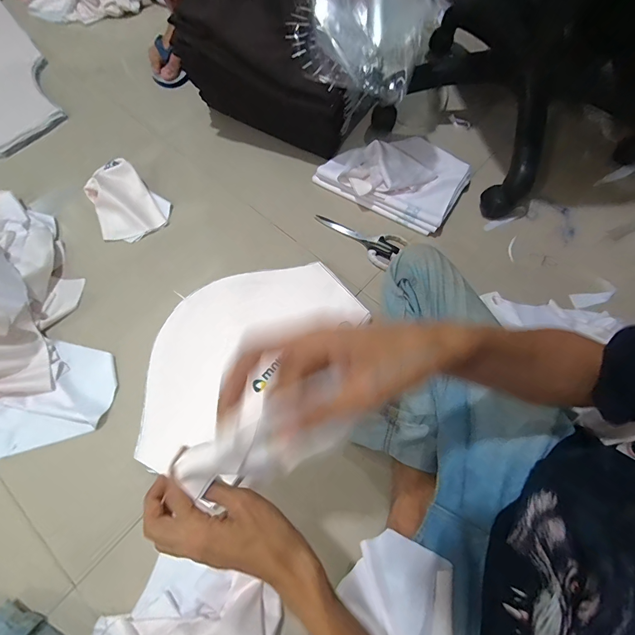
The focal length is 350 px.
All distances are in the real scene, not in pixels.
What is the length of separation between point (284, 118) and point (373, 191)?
9.33 inches

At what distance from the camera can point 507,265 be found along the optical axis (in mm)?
711

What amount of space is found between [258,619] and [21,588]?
0.320 meters

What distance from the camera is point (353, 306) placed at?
2.014ft

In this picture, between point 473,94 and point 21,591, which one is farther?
point 473,94

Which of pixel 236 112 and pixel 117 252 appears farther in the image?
pixel 236 112

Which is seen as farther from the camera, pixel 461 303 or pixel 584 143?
pixel 584 143

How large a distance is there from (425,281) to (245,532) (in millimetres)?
395

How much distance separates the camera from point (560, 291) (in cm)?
67.3

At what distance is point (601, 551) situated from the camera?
0.274 m

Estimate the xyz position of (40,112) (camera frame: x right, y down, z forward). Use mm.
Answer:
(-633, -469, 794)

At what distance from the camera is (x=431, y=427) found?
0.489 m

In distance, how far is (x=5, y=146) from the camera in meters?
0.767

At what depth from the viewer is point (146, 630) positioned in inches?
16.83

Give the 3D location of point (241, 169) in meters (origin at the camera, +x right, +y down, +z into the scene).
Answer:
(-0.165, -0.321, 0.755)

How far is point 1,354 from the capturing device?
54.2 centimetres

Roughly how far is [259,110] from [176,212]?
27.3 cm

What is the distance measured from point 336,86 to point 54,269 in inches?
23.98

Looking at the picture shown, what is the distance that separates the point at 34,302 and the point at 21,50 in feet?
2.543

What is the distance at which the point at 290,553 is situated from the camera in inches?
11.28

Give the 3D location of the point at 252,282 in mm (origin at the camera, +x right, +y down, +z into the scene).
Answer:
(-118, -63, 629)

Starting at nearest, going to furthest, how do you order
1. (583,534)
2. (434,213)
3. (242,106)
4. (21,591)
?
(583,534) < (21,591) < (434,213) < (242,106)

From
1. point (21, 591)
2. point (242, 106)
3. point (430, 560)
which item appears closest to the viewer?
point (430, 560)
